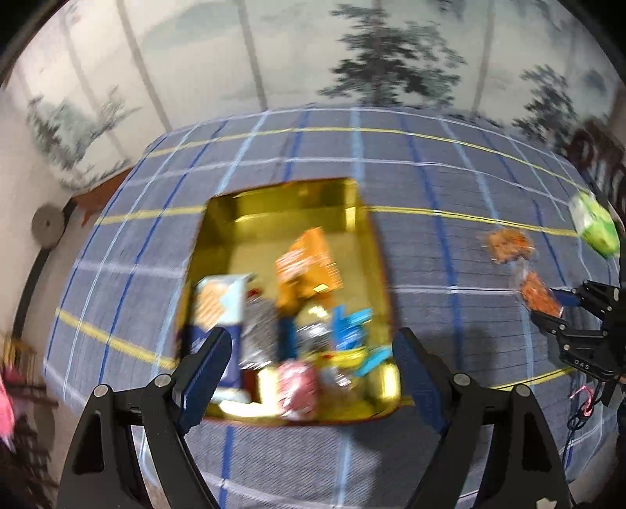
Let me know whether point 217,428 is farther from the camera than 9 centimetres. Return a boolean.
True
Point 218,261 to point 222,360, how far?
19.6 centimetres
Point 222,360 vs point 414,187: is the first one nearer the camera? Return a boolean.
True
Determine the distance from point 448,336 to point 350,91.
97.9 centimetres
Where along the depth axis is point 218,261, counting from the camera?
27.1 centimetres
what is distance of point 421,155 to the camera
35.0 centimetres
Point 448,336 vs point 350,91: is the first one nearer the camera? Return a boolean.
True
